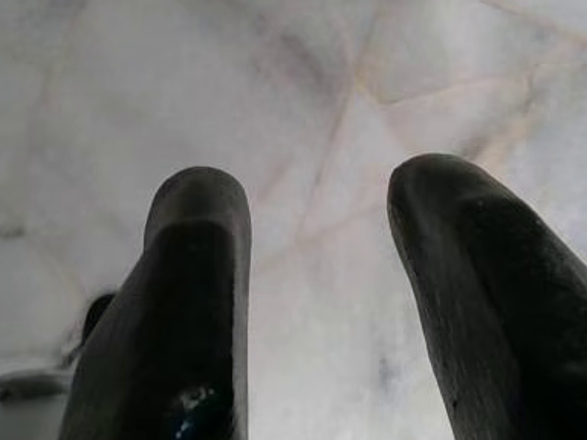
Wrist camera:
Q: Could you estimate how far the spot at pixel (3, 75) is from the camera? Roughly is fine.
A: 64 cm
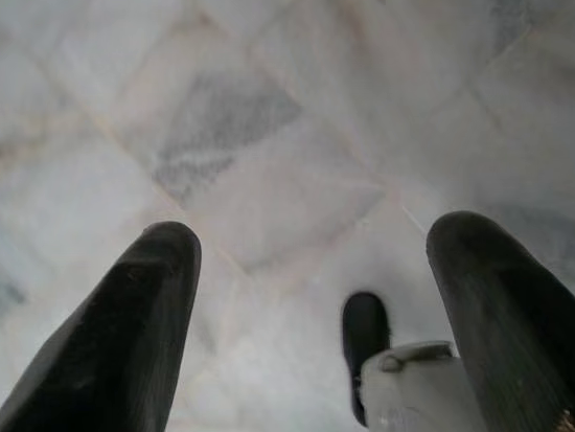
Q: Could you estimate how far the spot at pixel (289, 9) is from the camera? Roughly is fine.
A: 67 cm
